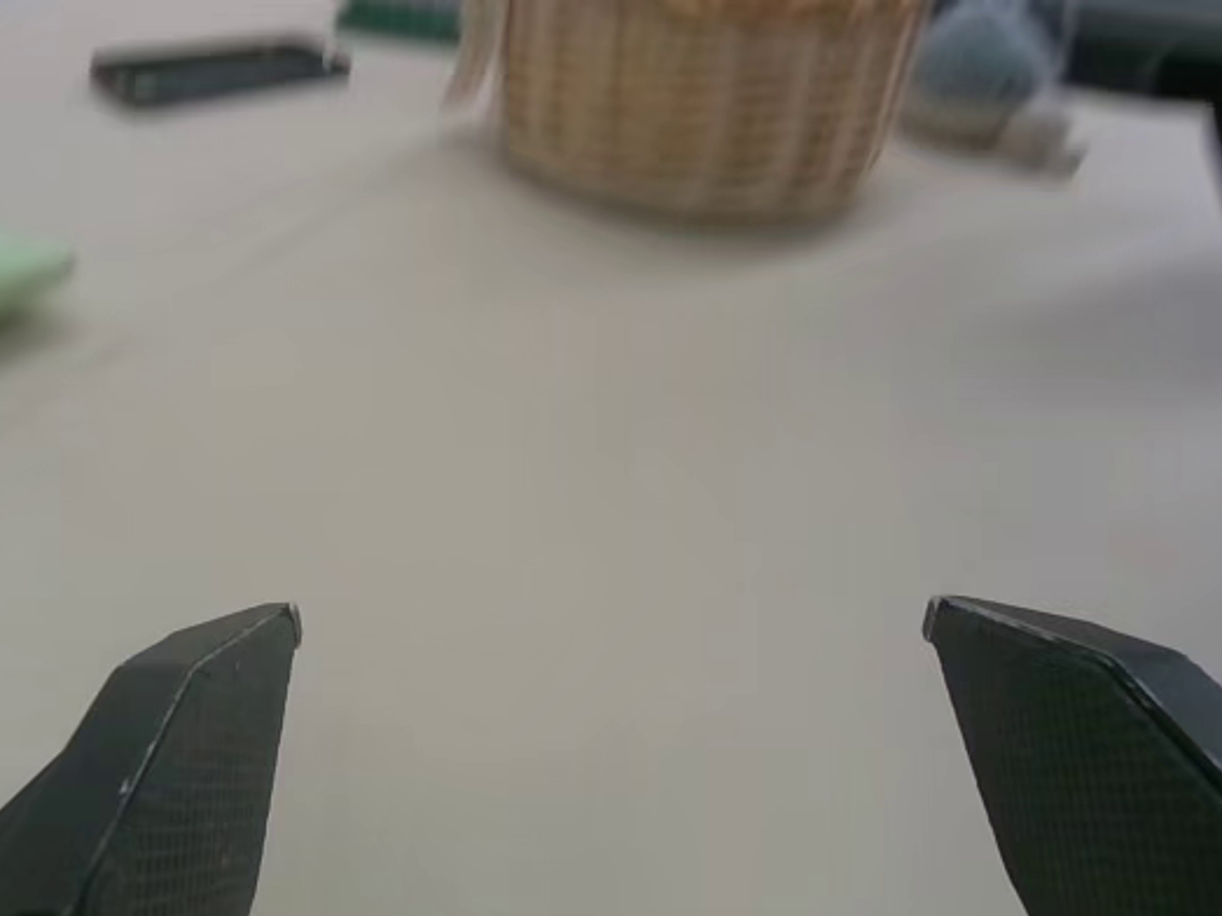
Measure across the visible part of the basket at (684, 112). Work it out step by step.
True span ≈ 18.9 cm
Opposite edges: (496, 112), (896, 112)
Apparent span = 896 − 496 = 400 px
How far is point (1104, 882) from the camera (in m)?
0.07
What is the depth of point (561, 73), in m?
0.42
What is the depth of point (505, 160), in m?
0.48
